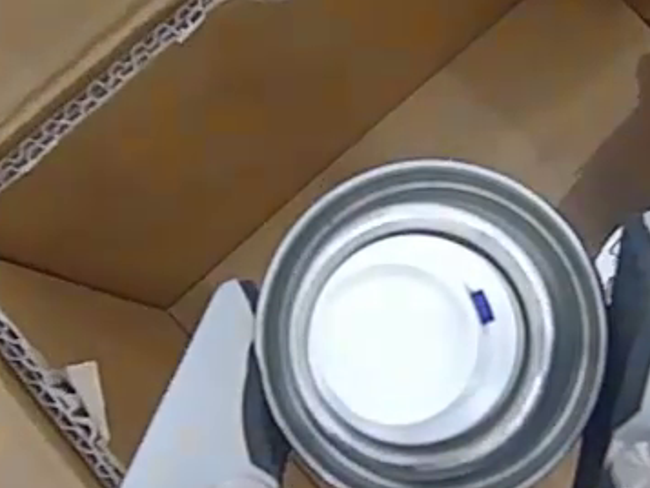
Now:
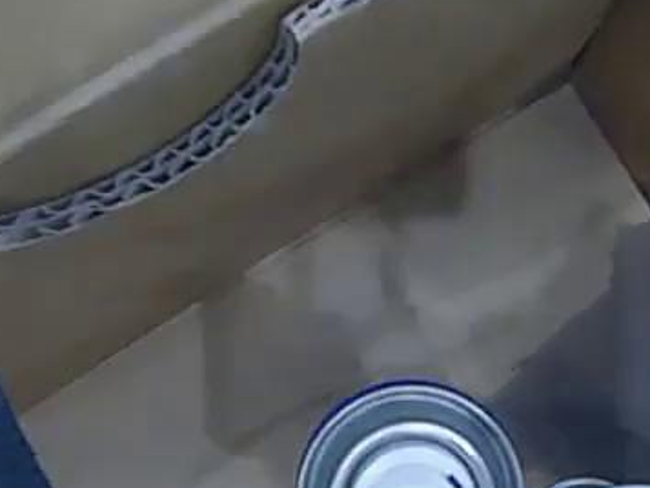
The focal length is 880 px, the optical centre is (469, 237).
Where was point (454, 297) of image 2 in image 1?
[523, 129]
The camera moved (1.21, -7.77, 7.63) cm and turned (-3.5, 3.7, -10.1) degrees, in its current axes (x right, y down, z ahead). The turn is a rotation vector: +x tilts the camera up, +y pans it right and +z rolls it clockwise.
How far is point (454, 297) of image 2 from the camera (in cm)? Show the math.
In image 1: (523, 129)
Lens distortion: small
With the camera's turn undone = (523, 129) rotated by (3.5, -3.7, 10.1) degrees = (490, 81)
Shift in y = 81 - 297 = -216 px
Pixels from centre = 81 - 237 = -156 px
Depth = (focal length × move down - pixels from centre × move ahead) / shift = (880 × (-7.77) - (-156) × 7.63) / (-216) = (-6837.6 - (-1190.28)) / (-216) = -5647.32 / (-216) = 26.1 cm
